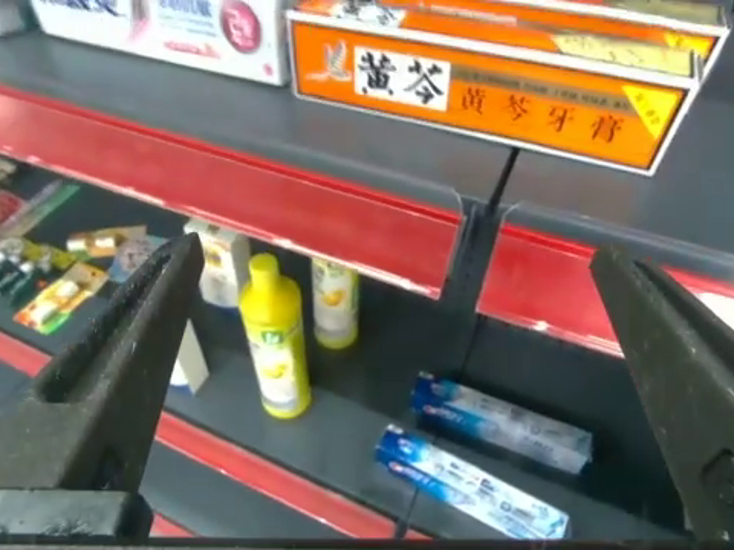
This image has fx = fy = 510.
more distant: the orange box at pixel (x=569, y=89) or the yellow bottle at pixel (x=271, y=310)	yellow bottle
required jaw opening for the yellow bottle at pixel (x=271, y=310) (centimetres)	5.3
